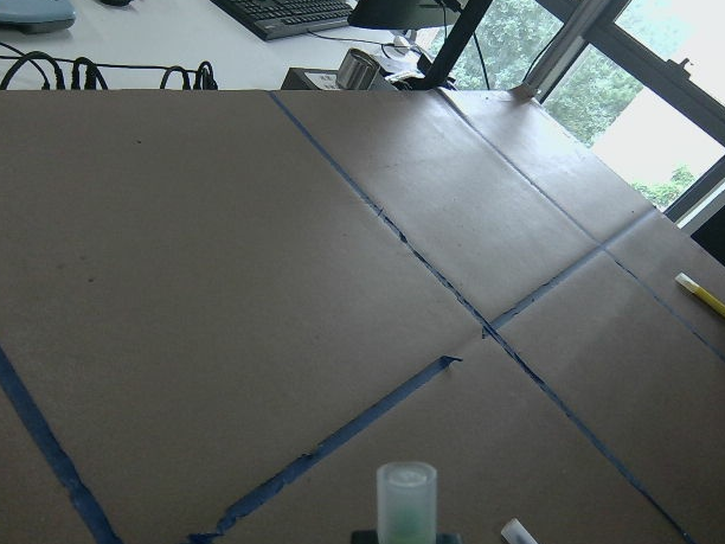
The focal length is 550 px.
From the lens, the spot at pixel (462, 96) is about 105.5cm away.
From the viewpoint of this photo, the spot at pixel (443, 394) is 47.1cm away.
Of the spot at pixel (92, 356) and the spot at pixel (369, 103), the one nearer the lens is the spot at pixel (92, 356).
